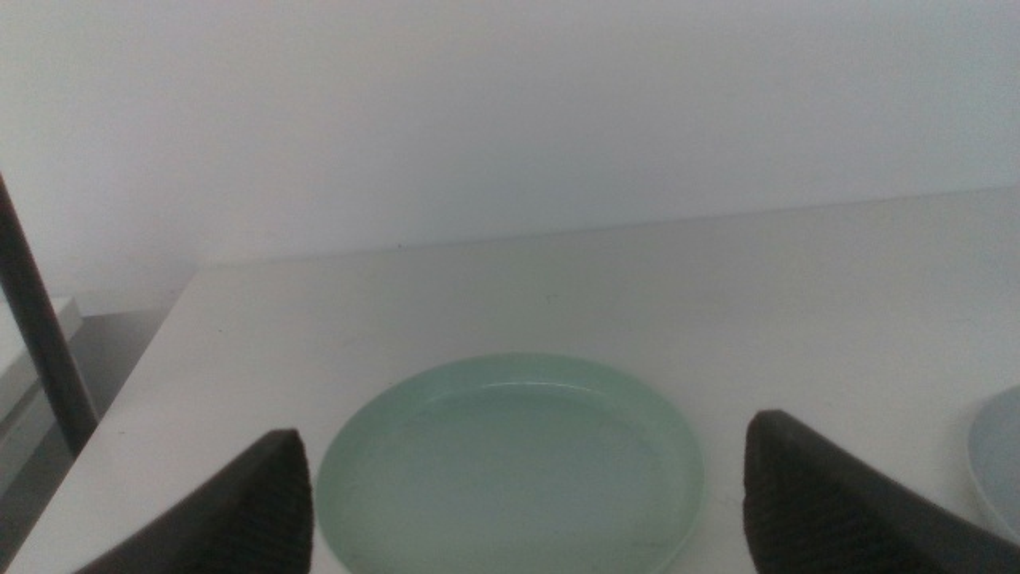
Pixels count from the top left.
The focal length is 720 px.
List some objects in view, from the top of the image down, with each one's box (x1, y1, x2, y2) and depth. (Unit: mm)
black pole: [0, 175, 97, 456], 400 mm
green plate: [316, 354, 704, 574], 378 mm

